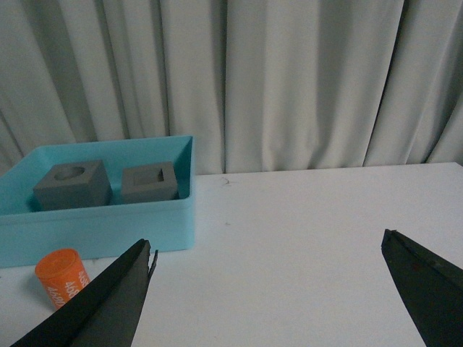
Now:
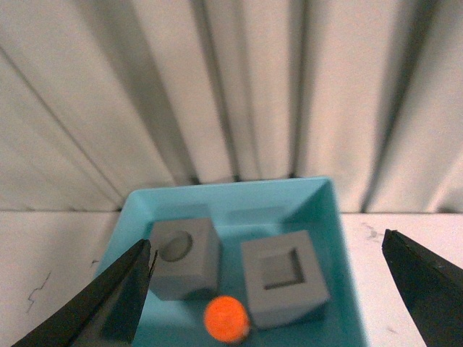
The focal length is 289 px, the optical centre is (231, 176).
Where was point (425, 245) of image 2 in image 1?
[259, 186]
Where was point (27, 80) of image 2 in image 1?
out of view
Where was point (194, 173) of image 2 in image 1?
[94, 137]
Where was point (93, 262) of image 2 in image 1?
out of view
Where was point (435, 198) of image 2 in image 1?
[265, 157]
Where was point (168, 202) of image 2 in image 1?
[69, 158]
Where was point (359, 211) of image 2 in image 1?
[222, 171]
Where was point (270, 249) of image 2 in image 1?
[143, 170]
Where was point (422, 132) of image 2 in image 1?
[239, 97]
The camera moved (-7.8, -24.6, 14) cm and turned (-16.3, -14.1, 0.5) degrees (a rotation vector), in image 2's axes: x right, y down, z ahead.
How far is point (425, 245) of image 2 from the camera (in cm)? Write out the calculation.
Match in image 1: (259, 186)
Lens distortion: small
Corrected for the turn = (259, 186) rotated by (16.3, 14.1, -0.5) degrees = (337, 99)
Parallax in y = 99 - 245 = -146 px
Pixels from centre = 99 - 176 = -77 px
Depth = (focal length * move down - pixels from centre * move ahead) / parallax = (289 * (-24.6) - (-77) * 14) / (-146) = (-7109.4 - (-1078)) / (-146) = -6031.4 / (-146) = 41.3 cm
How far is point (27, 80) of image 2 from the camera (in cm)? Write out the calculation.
Match in image 1: out of view, so can't triangulate
Depth: about 34.1 cm
